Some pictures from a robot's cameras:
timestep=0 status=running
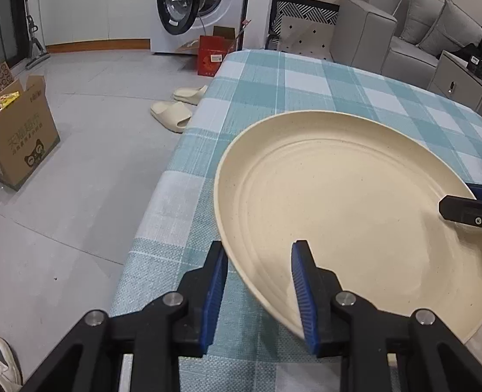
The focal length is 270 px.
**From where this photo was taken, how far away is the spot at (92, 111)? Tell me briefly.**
109.6cm from the camera.

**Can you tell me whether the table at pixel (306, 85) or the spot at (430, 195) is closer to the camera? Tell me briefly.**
The spot at (430, 195), by the look of it.

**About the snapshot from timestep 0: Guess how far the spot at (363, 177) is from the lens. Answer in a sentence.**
The spot at (363, 177) sits about 18.9cm away.

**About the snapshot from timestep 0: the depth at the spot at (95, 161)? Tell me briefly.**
Estimated at 88.5cm.

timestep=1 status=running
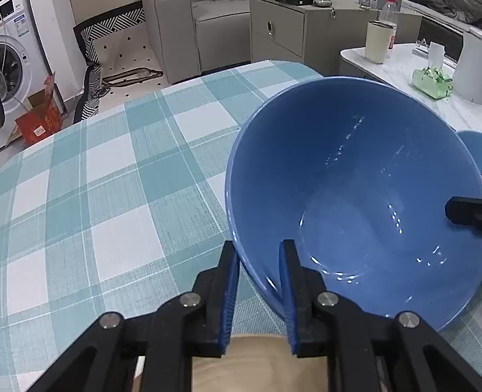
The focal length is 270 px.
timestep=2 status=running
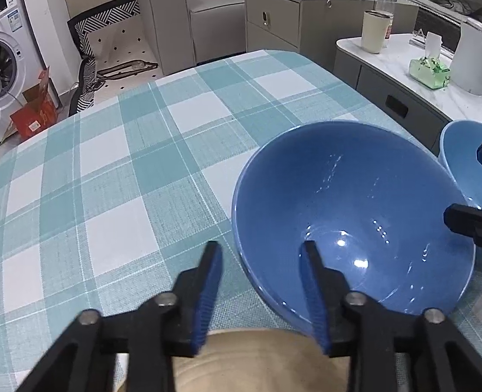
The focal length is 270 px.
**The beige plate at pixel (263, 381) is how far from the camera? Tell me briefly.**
Maybe 16.1cm.

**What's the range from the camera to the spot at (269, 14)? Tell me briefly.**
84.5cm or so.

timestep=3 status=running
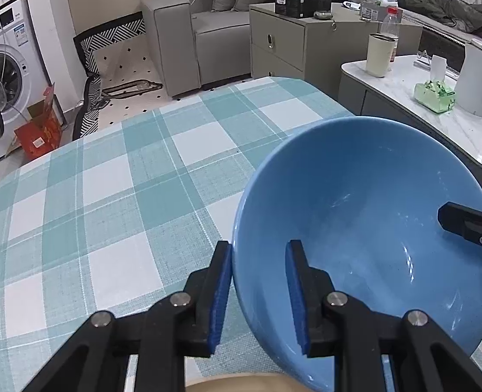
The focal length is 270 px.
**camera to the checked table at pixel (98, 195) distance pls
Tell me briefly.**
Close to 32.2cm.

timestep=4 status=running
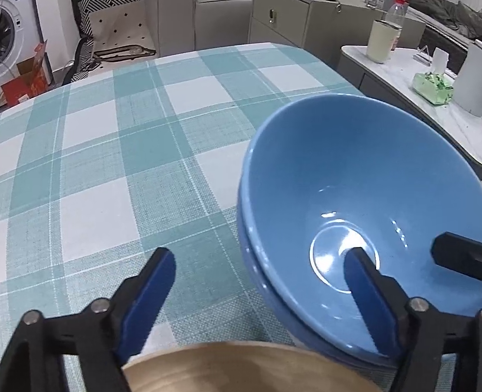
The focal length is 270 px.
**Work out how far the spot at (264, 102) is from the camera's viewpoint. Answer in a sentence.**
I'd estimate 33.1cm.

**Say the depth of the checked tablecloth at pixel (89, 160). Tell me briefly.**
25.8cm.

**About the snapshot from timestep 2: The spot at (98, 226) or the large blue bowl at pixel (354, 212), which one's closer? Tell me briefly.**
The large blue bowl at pixel (354, 212), I think.

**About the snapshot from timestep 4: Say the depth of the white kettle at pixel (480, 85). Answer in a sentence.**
The camera is 50.6cm from the white kettle at pixel (480, 85).

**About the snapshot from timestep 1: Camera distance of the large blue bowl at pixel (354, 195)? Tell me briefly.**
Close to 19.5cm.

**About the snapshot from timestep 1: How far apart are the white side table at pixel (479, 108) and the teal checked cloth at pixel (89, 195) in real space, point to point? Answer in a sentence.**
That's roughly 99.9cm.

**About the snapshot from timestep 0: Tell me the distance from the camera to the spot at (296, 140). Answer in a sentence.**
It's roughly 19.9cm from the lens.

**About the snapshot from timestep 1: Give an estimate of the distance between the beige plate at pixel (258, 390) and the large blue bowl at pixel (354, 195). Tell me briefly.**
Roughly 16.9cm in a straight line.

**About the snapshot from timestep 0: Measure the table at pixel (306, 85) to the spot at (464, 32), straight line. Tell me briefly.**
approx 172.6cm

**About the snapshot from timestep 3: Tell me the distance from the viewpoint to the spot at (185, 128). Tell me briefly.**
Approximately 40.3cm.

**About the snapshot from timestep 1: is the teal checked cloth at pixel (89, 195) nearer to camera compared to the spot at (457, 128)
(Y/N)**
Y

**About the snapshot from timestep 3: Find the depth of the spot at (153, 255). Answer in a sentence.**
It's about 26.3cm away.

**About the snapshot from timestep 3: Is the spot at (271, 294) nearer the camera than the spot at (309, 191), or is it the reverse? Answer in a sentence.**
The spot at (271, 294) is in front.

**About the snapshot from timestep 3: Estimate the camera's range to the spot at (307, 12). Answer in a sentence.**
Its depth is about 72.0cm.

